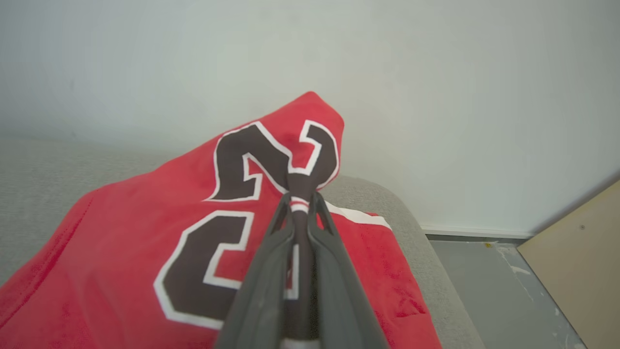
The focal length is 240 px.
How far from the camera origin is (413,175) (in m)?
0.55

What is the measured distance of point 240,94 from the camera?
0.37 m

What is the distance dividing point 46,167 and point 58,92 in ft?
0.60

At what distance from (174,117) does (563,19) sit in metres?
0.64

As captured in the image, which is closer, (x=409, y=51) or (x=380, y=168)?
(x=409, y=51)

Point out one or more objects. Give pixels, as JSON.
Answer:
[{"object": "tan board", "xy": [576, 252]}]

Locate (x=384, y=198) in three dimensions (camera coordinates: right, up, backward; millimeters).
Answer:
(117, -38, -370)

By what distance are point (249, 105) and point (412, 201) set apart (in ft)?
1.56

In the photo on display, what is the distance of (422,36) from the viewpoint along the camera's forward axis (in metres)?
0.35

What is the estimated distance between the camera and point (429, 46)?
35.8 cm

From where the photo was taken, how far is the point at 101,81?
32.6cm

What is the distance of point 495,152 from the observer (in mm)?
530

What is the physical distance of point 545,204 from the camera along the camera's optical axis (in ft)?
2.41

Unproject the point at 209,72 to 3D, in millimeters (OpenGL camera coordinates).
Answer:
(-144, 145, -340)

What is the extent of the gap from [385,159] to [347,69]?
0.22 m

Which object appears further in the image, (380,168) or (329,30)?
(380,168)

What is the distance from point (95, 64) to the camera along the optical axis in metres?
0.31

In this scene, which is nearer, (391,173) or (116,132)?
(116,132)
